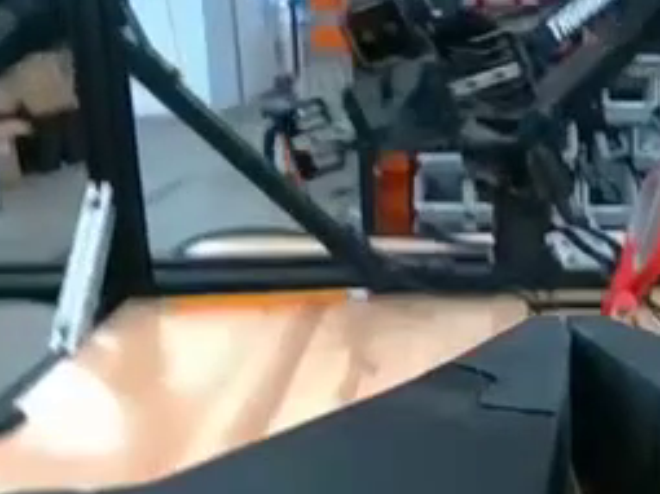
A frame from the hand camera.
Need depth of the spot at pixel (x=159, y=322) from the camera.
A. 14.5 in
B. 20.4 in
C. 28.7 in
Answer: C. 28.7 in
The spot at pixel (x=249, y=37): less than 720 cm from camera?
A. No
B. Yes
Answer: B. Yes
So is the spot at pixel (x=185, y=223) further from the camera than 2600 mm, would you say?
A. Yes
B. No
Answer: A. Yes
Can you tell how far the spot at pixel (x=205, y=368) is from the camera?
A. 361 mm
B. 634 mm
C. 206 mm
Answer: B. 634 mm
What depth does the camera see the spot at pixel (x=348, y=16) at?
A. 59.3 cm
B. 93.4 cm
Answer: A. 59.3 cm
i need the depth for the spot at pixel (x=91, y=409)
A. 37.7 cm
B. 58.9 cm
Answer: B. 58.9 cm
